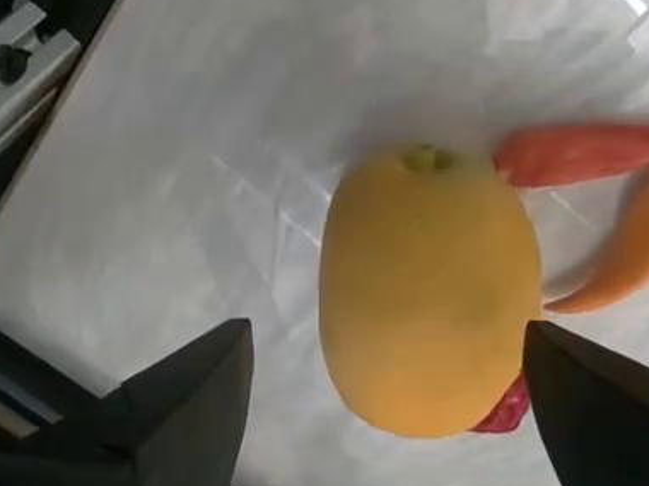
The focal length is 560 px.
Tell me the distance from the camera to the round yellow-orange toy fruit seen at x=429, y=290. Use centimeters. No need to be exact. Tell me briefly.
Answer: Approximately 12 centimeters.
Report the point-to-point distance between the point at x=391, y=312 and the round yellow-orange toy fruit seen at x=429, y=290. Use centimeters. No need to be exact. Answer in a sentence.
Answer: It comes to 1 centimeter.
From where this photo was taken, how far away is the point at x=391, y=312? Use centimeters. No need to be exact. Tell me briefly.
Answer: Looks like 12 centimeters.
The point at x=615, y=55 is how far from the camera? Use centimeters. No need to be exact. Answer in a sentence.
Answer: The camera is 13 centimeters from the point at x=615, y=55.
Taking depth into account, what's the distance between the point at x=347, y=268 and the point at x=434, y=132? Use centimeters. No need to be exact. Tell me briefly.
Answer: Approximately 5 centimeters.
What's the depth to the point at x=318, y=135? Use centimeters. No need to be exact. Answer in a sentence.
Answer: It's 15 centimeters away.
